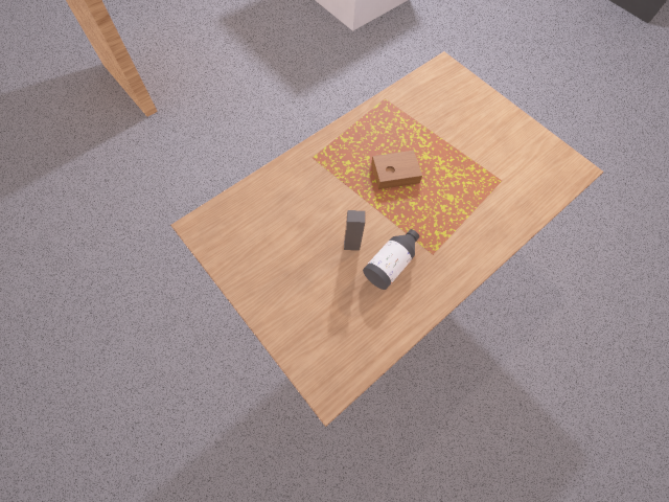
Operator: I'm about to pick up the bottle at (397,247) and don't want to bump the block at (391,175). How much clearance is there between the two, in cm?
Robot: 14.4
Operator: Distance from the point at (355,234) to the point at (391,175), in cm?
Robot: 22.2
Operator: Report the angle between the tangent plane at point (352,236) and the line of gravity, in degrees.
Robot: 0
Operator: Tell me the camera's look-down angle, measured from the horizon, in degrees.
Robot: 65
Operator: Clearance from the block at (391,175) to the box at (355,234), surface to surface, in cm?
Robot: 15.4
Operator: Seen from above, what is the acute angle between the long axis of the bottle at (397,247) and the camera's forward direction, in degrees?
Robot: 37
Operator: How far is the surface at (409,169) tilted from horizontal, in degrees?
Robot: 0
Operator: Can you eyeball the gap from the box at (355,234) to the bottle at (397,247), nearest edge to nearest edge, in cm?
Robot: 4.3
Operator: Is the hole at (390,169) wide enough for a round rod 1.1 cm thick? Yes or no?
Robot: yes
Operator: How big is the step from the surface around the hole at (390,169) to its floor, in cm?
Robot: 0.8
